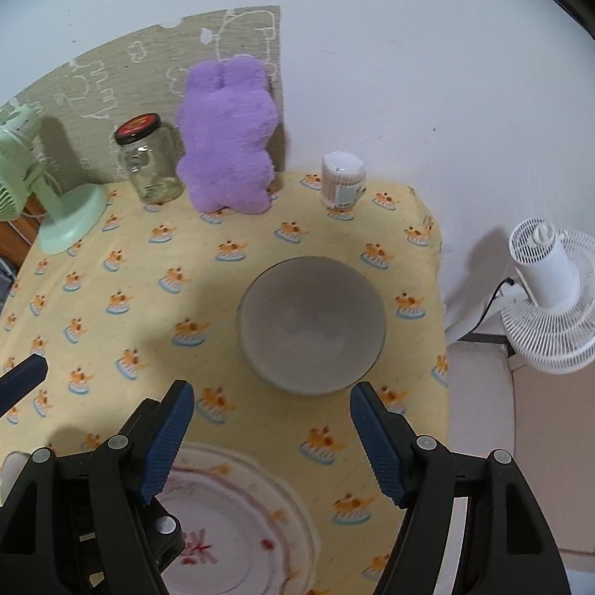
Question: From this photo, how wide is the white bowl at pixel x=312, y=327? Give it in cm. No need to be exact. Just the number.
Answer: 13

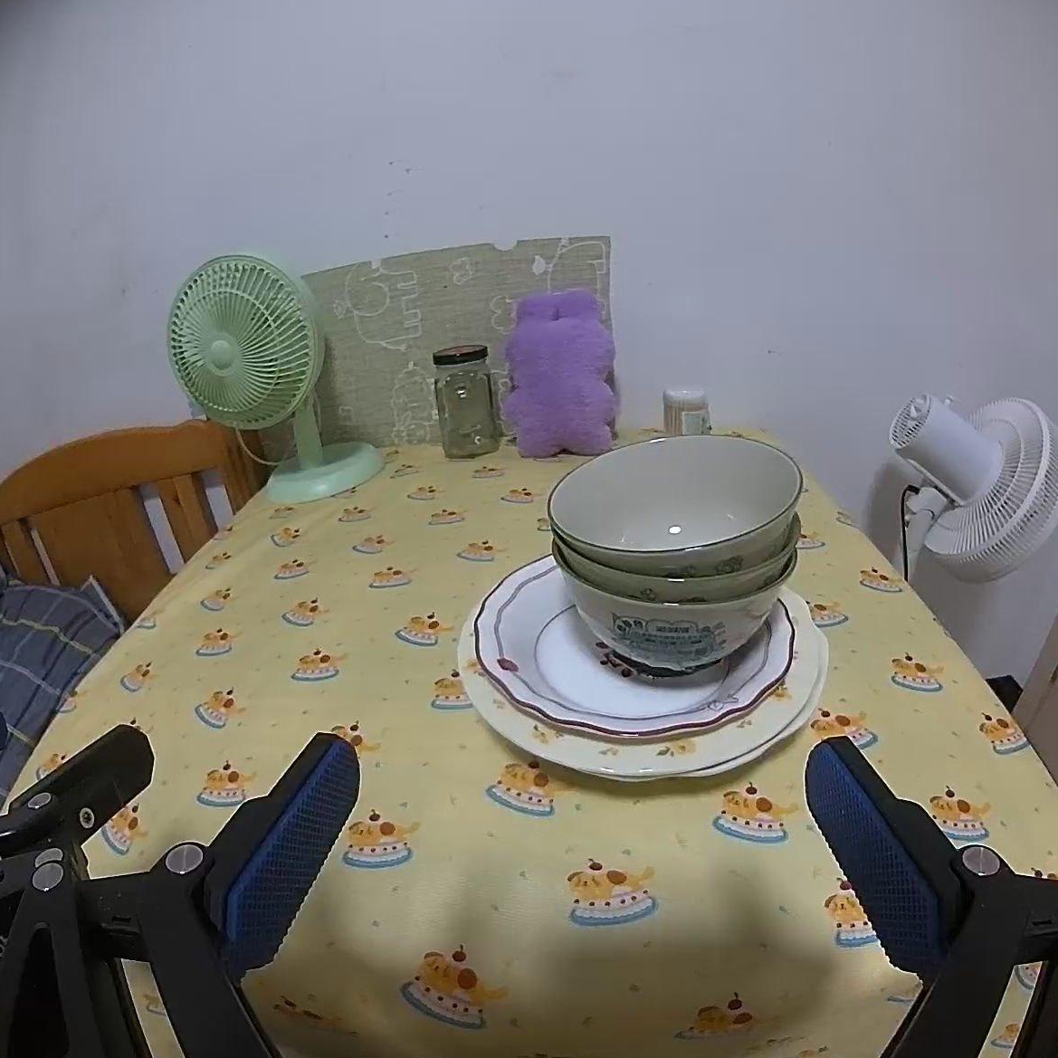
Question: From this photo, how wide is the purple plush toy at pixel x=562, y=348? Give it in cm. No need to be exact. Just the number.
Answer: 12

